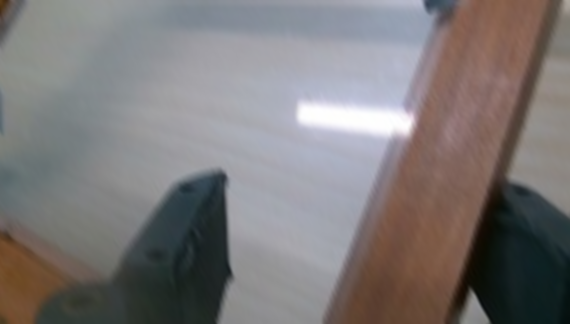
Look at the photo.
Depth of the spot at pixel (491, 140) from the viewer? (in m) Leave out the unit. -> 0.080
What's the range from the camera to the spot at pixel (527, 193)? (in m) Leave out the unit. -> 0.085
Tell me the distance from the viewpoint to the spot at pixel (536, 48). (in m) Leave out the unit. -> 0.082
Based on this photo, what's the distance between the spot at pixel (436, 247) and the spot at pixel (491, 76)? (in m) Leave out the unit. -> 0.031
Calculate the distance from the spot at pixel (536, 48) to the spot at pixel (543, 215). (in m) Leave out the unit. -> 0.028
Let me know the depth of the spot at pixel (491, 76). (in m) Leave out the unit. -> 0.083
